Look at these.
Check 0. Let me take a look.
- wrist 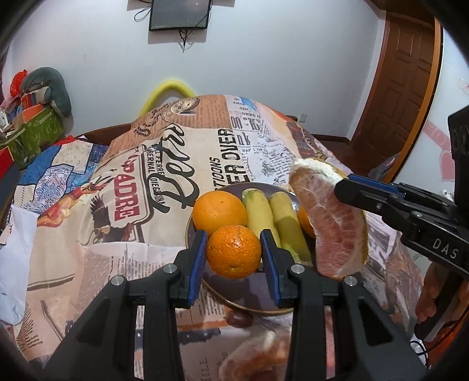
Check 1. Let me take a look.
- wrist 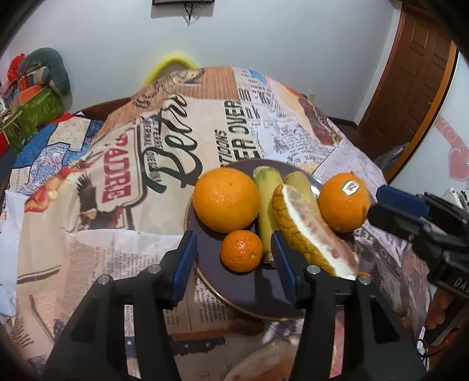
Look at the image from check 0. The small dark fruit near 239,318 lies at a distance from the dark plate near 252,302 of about 0.02 m.
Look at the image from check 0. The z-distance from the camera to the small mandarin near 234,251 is 0.10 m.
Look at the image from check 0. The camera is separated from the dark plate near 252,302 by 0.15 m.
